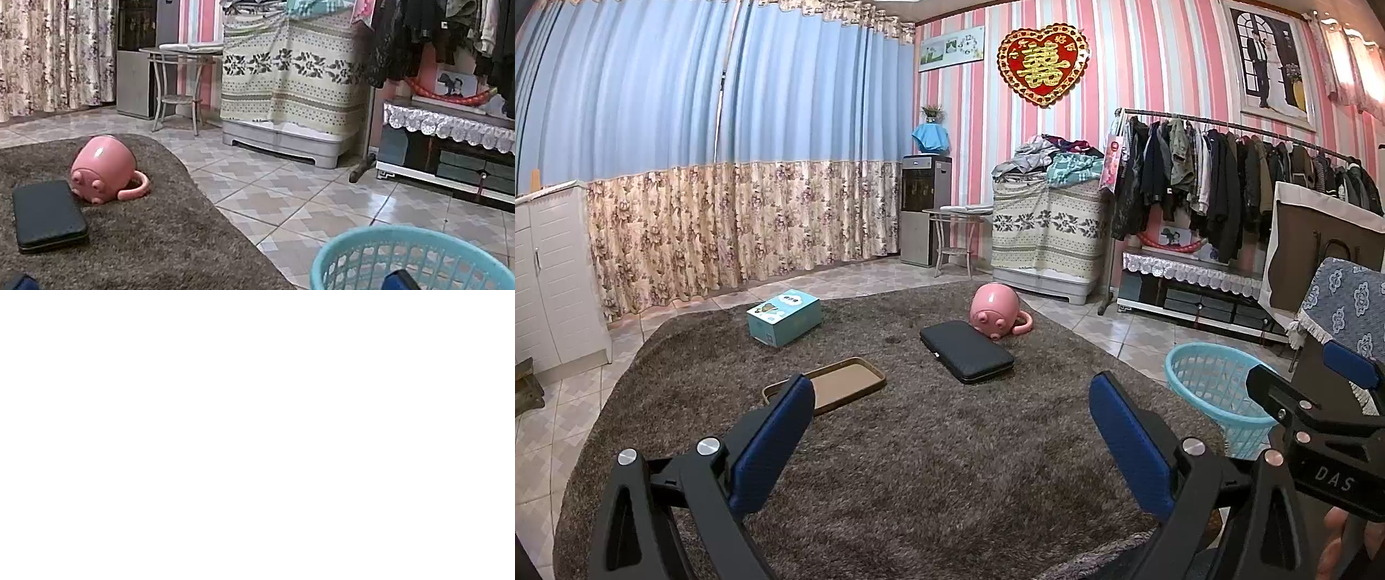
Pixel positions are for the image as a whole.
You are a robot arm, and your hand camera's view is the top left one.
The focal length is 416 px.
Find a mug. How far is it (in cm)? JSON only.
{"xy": [104, 172], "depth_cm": 50.5}
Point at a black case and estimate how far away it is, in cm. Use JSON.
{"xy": [47, 216], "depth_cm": 44.3}
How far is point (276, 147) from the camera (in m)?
2.277
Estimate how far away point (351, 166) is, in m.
2.200
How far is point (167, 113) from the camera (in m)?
3.054
